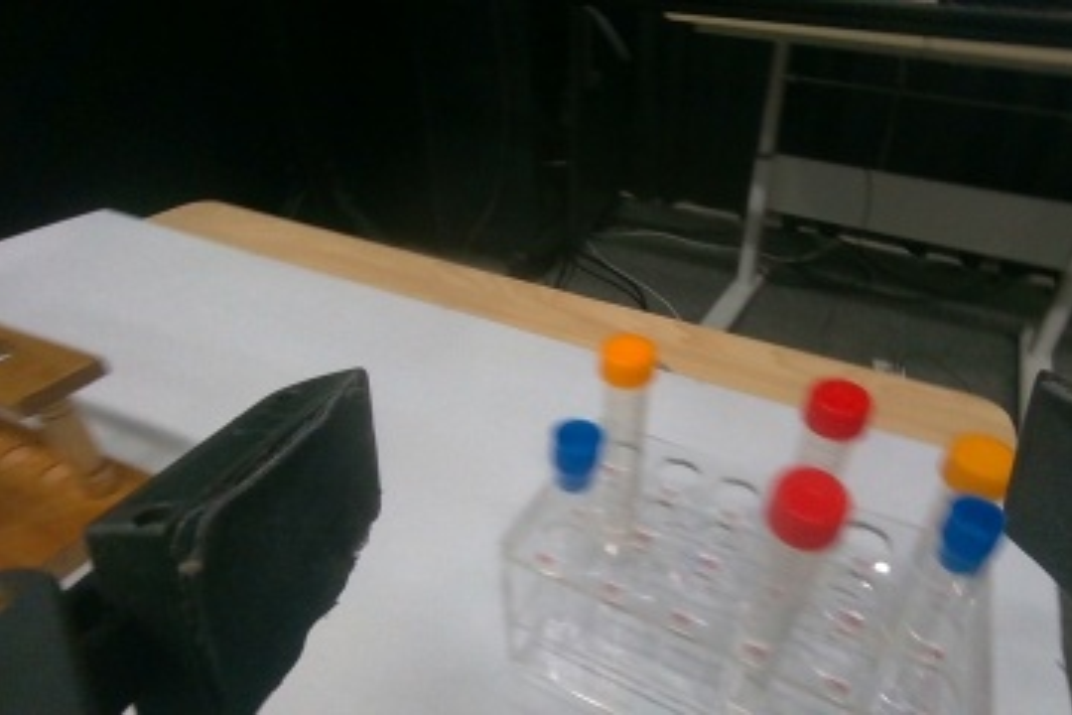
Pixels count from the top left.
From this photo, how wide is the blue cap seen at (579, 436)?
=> About 0.014 m.
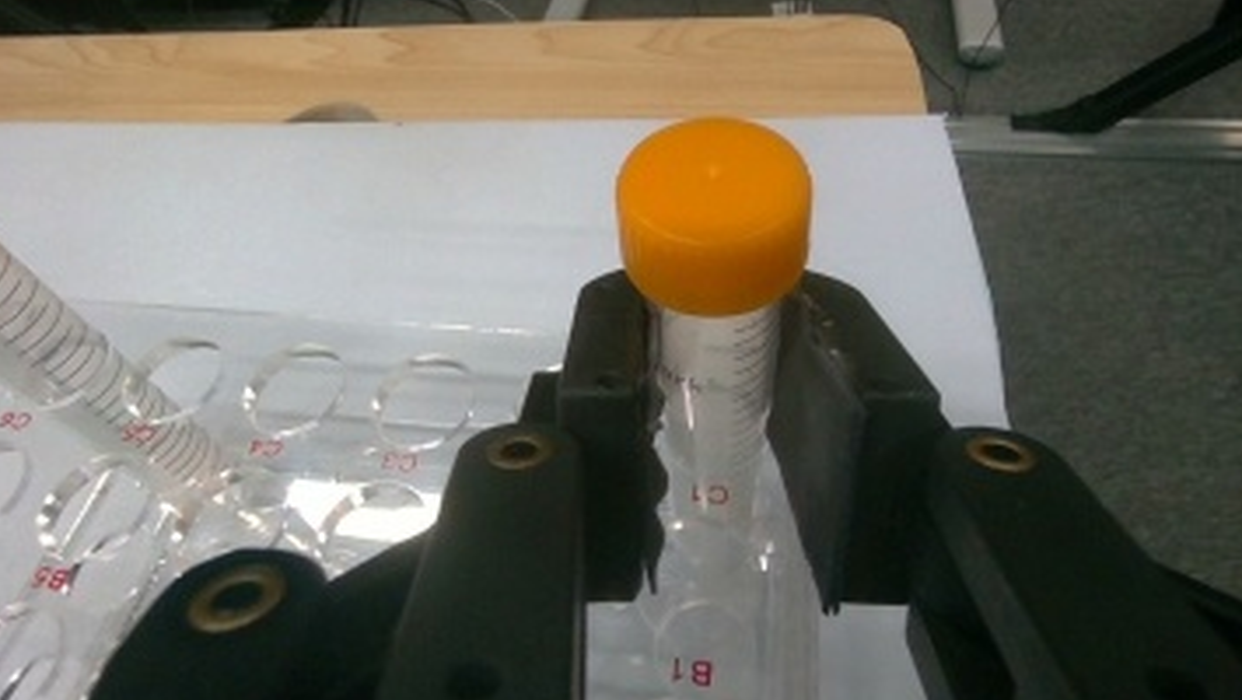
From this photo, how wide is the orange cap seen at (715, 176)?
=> About 0.016 m.
